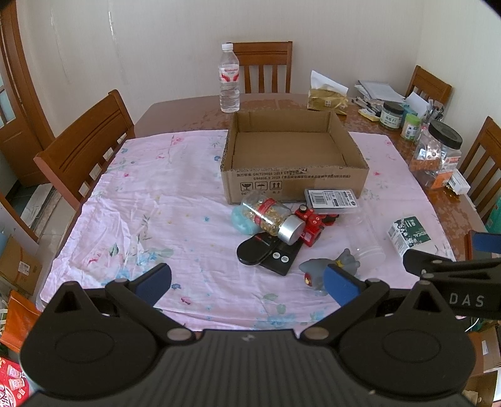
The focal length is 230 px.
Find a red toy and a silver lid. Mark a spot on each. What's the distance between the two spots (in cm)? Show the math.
Red toy: pixel (315, 222), depth ≈ 32.3 cm
Silver lid: pixel (291, 229), depth ≈ 30.1 cm
Gap across the image ≈ 4.1 cm
Depth gap = 32.3 - 30.1 = 2.2 cm
Distance = √(gap across the image² + depth gap²) = √(4.1² + 2.2²) = 4.7 cm
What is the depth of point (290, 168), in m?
0.355
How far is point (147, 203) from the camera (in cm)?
42.3
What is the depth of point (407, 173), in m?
0.461
